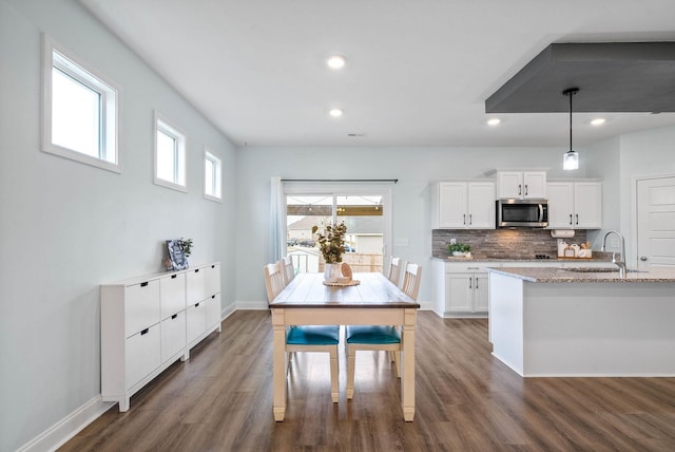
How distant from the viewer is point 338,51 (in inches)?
111

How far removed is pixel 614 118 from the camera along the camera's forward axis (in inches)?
177

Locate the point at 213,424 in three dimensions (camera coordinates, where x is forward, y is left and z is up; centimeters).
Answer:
(234, 79, -126)

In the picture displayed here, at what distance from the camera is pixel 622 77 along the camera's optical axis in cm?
302

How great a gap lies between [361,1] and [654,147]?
16.0 feet

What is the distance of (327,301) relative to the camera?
2.45m

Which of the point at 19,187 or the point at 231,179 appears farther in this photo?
the point at 231,179

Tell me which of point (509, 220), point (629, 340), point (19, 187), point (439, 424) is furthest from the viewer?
point (509, 220)

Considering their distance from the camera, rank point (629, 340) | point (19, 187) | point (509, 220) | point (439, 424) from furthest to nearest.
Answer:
point (509, 220) > point (629, 340) > point (439, 424) > point (19, 187)

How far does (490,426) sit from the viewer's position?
2.32 meters

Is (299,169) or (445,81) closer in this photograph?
(445,81)

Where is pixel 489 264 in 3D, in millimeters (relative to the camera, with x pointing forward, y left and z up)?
(5281, -2196, -555)

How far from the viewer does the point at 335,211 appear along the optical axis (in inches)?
236

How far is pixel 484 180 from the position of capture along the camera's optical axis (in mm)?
5516

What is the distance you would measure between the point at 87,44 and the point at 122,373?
2.17 metres

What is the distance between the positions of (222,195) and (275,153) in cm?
121

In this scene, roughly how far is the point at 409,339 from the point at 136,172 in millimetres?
2500

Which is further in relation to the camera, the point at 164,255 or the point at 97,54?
the point at 164,255

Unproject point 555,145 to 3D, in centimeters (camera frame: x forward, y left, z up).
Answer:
(583, -346, 128)

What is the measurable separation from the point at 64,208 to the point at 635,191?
21.1ft

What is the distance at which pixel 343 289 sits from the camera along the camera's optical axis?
297 centimetres

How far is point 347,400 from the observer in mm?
2646

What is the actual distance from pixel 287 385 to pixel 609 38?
140 inches
